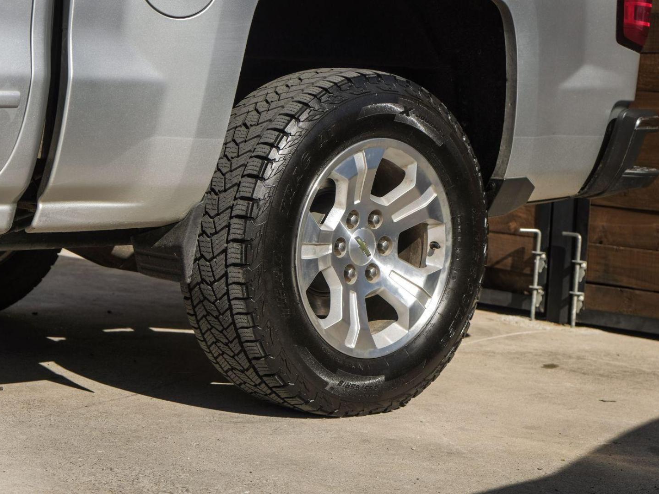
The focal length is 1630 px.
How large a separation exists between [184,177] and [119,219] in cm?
21

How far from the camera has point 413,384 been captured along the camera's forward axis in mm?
5195

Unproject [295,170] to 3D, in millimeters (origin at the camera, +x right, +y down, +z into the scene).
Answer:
(-97, -218, 4631)

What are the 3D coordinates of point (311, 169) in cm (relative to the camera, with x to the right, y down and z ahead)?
(-5, -23, 472)

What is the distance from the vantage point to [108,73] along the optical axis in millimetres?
3995

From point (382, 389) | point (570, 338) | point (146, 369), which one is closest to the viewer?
point (382, 389)

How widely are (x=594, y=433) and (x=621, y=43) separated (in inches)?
66.8

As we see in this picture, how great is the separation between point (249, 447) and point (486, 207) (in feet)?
5.54

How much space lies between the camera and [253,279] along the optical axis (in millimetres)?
4526

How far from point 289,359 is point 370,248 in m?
0.61

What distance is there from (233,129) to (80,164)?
741mm

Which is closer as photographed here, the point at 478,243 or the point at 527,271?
the point at 478,243

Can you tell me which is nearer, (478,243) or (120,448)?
(120,448)

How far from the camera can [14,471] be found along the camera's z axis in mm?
3988

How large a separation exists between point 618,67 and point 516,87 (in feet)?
2.21

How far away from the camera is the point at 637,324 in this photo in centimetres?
786

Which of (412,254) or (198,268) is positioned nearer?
(198,268)

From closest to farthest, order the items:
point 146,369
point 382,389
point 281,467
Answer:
point 281,467, point 382,389, point 146,369

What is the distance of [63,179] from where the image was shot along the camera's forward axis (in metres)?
4.04

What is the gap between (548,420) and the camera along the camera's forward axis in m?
5.20

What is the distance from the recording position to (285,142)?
15.0 feet

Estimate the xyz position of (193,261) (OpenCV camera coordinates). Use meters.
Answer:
(-0.38, 0.04, 4.60)

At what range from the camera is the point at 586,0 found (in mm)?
5716
